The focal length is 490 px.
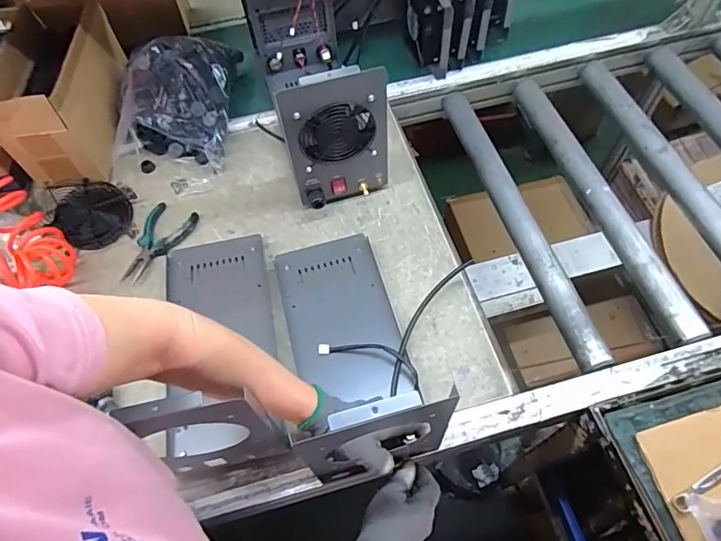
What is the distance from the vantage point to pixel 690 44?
3.487ft

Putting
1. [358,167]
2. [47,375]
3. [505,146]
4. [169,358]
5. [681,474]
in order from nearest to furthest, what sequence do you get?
[47,375] → [169,358] → [681,474] → [358,167] → [505,146]

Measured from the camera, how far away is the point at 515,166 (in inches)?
77.00

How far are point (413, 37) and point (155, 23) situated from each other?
2.003 feet

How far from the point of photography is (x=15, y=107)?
0.772 m

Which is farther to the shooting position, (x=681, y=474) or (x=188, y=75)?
(x=188, y=75)

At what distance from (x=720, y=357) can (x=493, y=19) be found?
0.764 metres

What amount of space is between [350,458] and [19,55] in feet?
3.064

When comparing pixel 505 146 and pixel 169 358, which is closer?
pixel 169 358

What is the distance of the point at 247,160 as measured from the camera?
0.928m

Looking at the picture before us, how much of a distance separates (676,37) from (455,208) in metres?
0.611

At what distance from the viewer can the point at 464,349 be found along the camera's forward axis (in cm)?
70.3

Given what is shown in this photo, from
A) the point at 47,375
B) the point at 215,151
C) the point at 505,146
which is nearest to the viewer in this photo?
the point at 47,375

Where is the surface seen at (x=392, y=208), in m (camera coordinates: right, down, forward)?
(0.054, -0.105, 0.834)

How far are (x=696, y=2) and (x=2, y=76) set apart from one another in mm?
1352

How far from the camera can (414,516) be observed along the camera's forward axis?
1.767 ft

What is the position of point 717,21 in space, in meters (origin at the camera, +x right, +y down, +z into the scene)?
(0.763, -0.532, 1.042)

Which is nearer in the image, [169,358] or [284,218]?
[169,358]

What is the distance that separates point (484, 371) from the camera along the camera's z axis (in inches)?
26.92

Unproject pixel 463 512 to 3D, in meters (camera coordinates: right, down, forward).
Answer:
(0.269, 0.629, 1.272)

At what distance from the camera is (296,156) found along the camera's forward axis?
0.739 metres

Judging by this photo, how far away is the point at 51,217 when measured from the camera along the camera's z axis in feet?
2.833

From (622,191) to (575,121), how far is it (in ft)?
1.622
